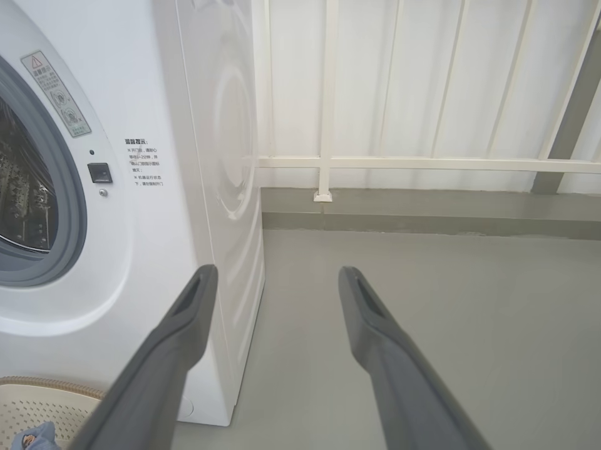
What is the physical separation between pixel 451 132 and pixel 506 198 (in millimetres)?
335

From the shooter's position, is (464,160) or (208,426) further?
(464,160)

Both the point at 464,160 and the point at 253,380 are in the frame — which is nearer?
the point at 253,380

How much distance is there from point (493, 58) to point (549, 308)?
2.407ft

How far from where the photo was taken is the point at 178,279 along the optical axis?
13.16 inches

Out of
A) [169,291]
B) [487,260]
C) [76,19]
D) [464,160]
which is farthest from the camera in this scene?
[464,160]

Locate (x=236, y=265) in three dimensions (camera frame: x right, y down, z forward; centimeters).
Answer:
(-10.4, 6.6, 49.3)

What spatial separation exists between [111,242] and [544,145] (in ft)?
4.31

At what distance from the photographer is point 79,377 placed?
0.44 metres

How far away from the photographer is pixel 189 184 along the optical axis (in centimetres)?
29.8

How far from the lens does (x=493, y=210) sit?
1104 mm

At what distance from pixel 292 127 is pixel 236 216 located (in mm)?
679

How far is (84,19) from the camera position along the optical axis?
8.52 inches

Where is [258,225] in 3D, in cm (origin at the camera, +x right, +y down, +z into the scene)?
(-9.8, 0.2, 70.7)

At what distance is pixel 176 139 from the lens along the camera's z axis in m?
0.27

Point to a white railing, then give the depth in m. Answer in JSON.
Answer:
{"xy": [431, 164], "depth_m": 1.096}

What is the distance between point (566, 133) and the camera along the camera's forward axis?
1.07 m

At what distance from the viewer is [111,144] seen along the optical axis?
0.26 metres
